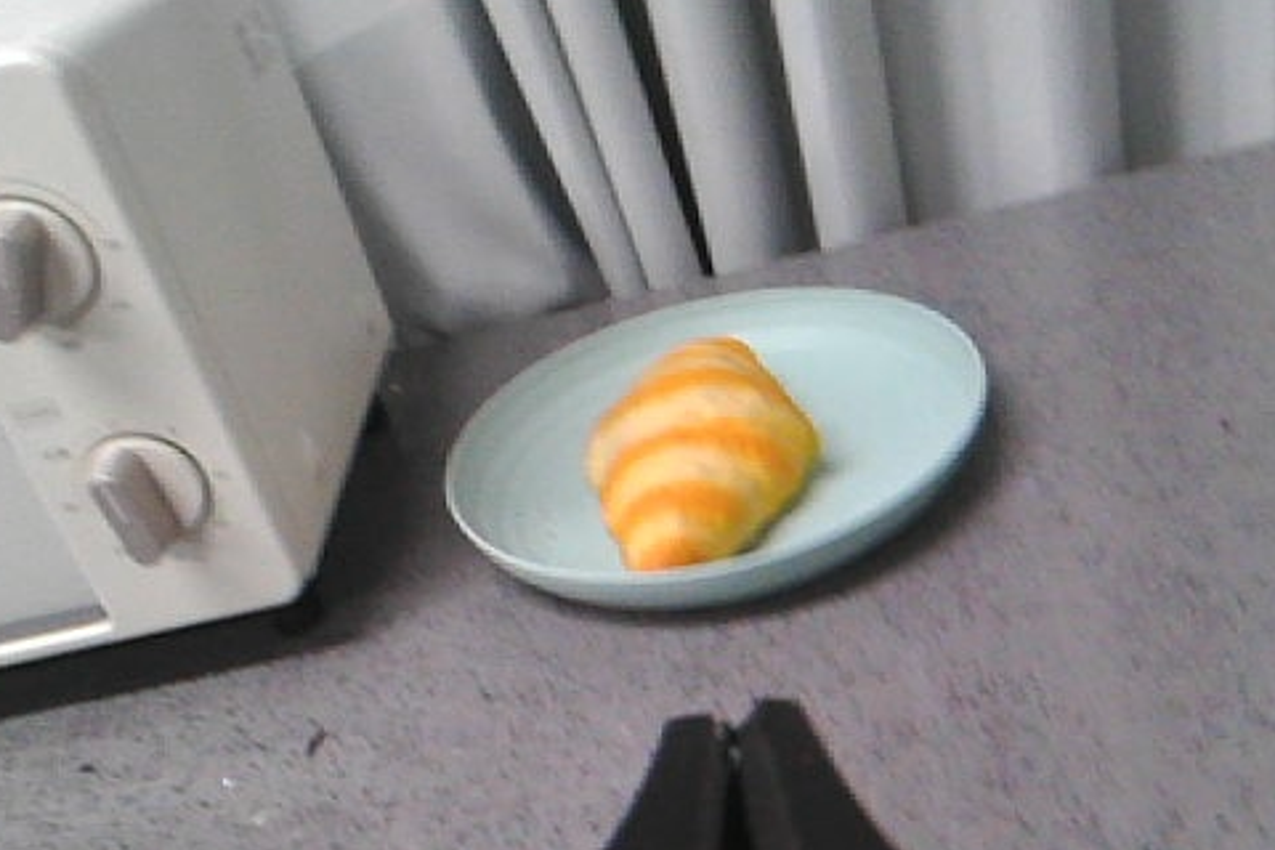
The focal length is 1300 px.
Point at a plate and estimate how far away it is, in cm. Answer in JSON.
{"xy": [891, 381], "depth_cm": 50.4}
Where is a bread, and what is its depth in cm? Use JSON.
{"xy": [702, 455], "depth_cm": 42.9}
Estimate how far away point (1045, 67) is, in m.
0.652
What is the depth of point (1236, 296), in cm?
52.1
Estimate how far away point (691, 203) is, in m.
0.683
